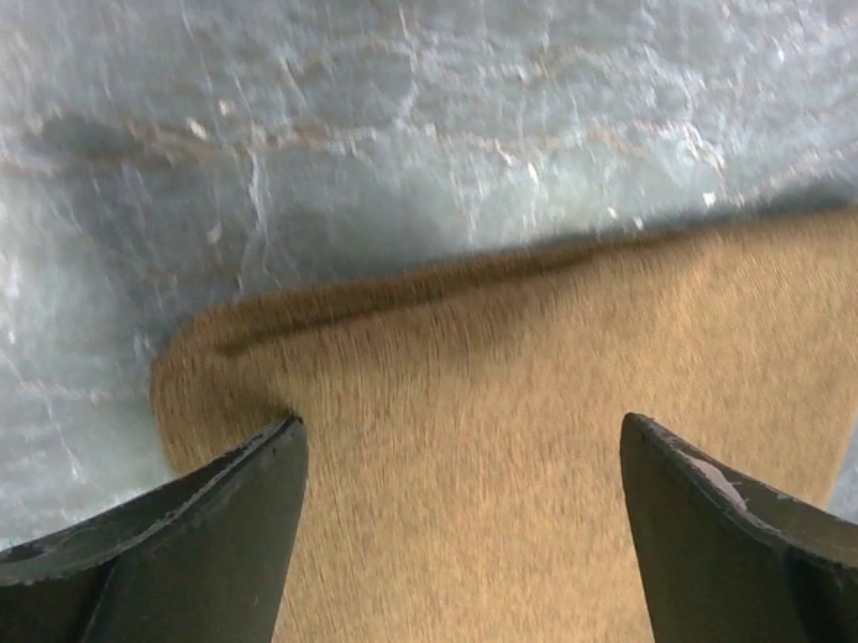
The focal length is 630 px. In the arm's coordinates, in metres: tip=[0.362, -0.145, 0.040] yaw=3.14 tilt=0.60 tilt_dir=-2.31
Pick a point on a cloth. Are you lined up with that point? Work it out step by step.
Cloth: at (461, 371)
Where the gripper would land, going straight down: (424, 388)
Offset right in the picture ~ 0.011 m
Offset up in the picture ~ 0.003 m
Picture right, in the arm's axes = (cos(yaw), sin(yaw)) = (cos(3.14), sin(3.14)) = (-1.000, 0.002)
Picture up, in the arm's axes = (-sin(yaw), cos(yaw)) = (-0.002, -1.000)
Move = offset right * picture right + offset up * picture up = 0.011 * (-1.000, 0.002) + 0.003 * (-0.002, -1.000) = (-0.011, -0.003) m
New position = tip + move = (0.362, -0.145) + (-0.011, -0.003) = (0.351, -0.148) m
Length of the move = sqrt((-0.011)**2 + (-0.003)**2) = 0.011 m
Lined up (within 0.02 m)? 0.011 < 0.02, so yes
